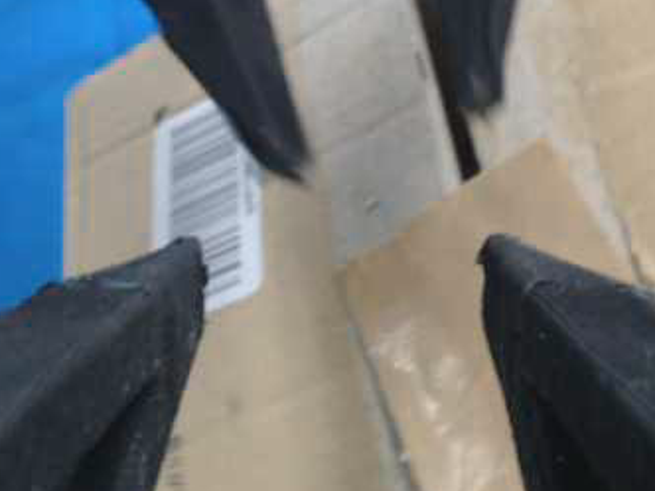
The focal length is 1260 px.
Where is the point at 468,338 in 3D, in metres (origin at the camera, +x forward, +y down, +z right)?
(0.227, 0.017, 0.025)

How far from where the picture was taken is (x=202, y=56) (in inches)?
6.50

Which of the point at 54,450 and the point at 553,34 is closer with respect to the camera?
the point at 54,450

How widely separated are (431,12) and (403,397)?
9.6cm

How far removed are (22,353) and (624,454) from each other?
46 millimetres

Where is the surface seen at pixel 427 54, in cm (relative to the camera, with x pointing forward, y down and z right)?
(27.1, -4.1, 2.2)

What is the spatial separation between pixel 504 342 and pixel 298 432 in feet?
0.329

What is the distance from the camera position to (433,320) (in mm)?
233

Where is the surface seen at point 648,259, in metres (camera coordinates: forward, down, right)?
(0.223, 0.002, 0.057)

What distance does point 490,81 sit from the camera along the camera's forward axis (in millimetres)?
161

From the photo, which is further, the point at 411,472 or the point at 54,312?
the point at 411,472

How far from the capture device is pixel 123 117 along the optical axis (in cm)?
32.0

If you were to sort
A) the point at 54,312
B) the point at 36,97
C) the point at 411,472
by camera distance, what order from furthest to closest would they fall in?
the point at 36,97 > the point at 411,472 > the point at 54,312

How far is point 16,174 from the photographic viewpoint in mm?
498

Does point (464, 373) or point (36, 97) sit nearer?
point (464, 373)

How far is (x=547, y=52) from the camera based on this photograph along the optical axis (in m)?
0.257

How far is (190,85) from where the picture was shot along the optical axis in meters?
0.310

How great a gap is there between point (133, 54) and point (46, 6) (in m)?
0.235

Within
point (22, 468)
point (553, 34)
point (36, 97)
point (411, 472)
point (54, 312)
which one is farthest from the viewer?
point (36, 97)

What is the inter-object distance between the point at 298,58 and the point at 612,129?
0.265 ft

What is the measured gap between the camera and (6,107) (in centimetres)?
52.4

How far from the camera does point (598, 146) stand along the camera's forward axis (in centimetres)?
24.0

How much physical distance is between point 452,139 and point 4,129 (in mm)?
302
